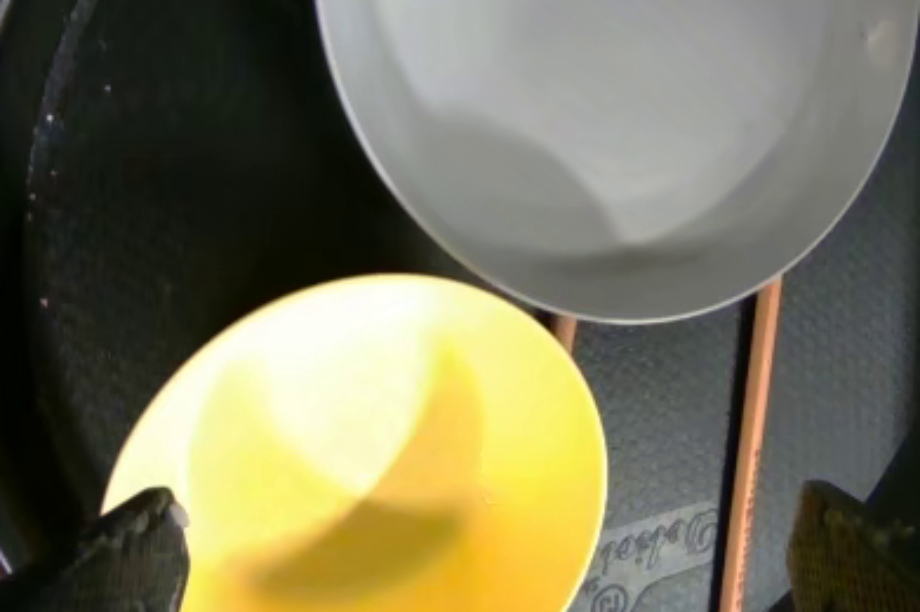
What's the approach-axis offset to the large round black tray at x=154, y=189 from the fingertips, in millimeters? 109 mm
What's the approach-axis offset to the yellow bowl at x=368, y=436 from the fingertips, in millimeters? 102 mm
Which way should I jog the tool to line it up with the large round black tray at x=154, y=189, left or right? Left
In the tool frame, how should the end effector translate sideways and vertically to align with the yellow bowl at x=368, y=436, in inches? 1.4 in left, 2.7 in down
